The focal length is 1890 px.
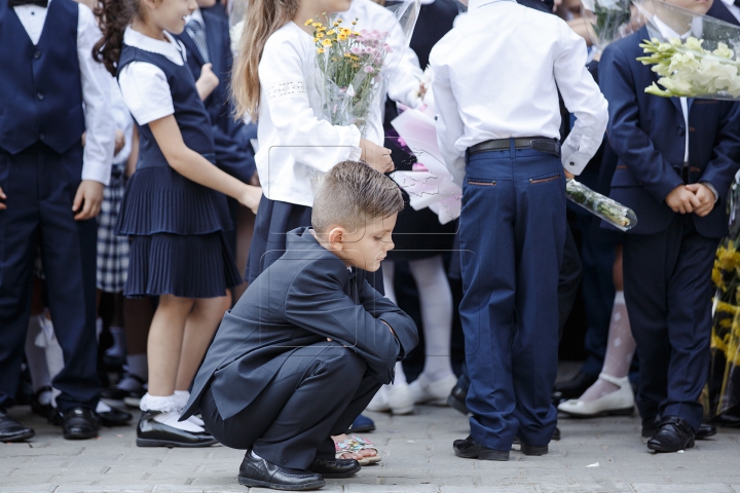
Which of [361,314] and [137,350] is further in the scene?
[137,350]

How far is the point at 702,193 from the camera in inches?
294

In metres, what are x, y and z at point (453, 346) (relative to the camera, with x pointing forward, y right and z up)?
(9.00, 0.40, -0.48)

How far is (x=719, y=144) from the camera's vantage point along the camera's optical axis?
7660 mm

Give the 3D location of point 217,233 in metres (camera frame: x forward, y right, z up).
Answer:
(8.12, -0.66, 0.06)

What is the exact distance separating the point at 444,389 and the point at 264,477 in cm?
351

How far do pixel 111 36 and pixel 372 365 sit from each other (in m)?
2.92

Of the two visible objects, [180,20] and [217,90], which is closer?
[180,20]

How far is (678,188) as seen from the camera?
7.44m

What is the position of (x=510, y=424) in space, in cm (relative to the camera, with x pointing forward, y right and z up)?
(686, 51, -65)

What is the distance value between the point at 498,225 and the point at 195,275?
1607 mm

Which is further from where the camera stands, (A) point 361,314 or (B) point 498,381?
(B) point 498,381

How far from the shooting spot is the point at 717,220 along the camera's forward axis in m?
7.63

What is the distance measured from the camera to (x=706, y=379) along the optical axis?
26.5 ft

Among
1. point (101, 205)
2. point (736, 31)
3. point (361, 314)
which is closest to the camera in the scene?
point (361, 314)

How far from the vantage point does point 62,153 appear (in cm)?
813

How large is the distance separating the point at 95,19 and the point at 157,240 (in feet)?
4.68

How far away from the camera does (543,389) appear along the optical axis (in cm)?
702

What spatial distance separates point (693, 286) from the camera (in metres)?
7.65

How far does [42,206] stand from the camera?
8086mm

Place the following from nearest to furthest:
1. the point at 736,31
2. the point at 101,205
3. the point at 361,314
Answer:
the point at 361,314 < the point at 736,31 < the point at 101,205

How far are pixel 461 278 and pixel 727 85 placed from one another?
1454mm

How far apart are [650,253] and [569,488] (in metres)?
2.06
